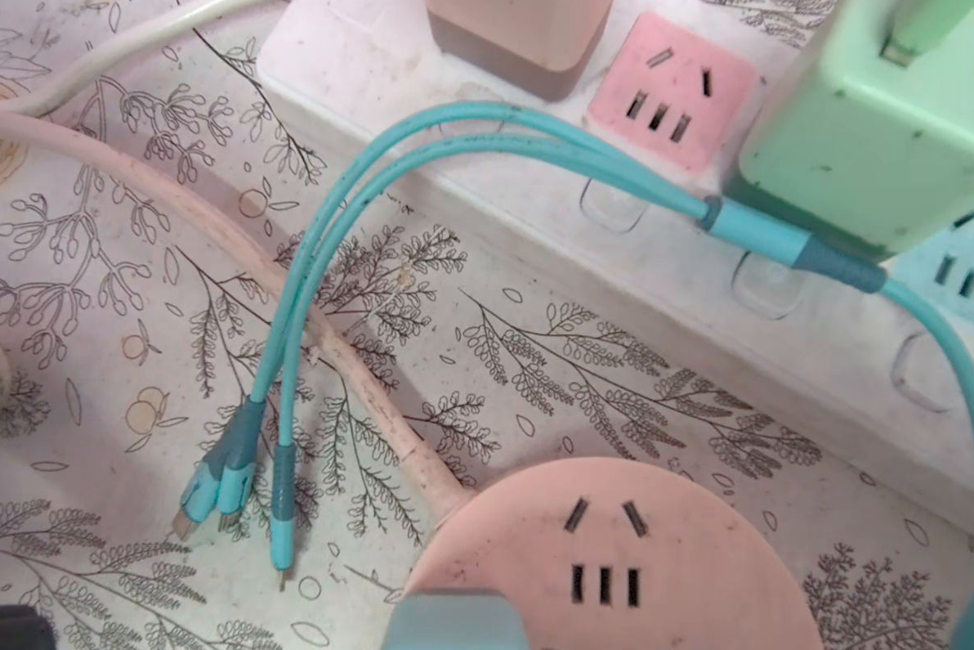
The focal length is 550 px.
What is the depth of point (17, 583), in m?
0.15
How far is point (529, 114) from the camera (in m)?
0.13
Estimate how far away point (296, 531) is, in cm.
14.8
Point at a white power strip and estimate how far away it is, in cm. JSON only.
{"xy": [811, 349], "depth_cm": 12.3}
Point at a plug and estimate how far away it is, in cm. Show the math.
Pixel: (882, 148)
Edges: (854, 248), (947, 36)
Apparent size = √((947 - 854)² + (248 - 36)²) = 232 px
Actual size ≈ 4.2 cm
Distance from the camera = focal length · actual size / apparent size = 550 · 4.2 / 232 = 10.0 cm
